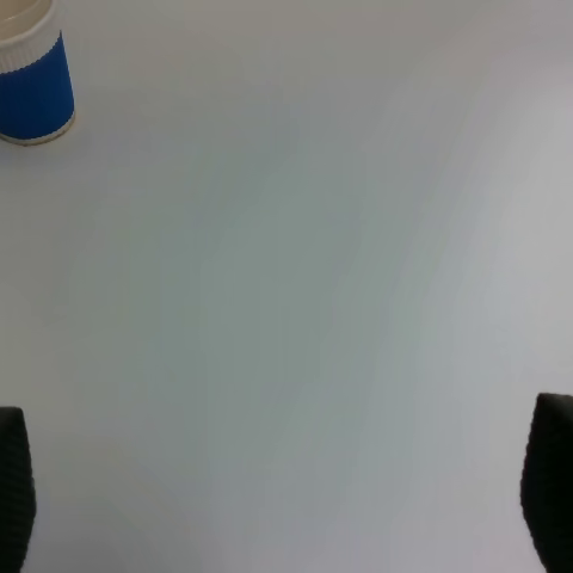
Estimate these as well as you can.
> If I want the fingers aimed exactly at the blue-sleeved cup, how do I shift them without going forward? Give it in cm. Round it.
Left by 15 cm, then up by 5 cm
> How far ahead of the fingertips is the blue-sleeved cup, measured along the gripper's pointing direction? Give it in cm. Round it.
33 cm
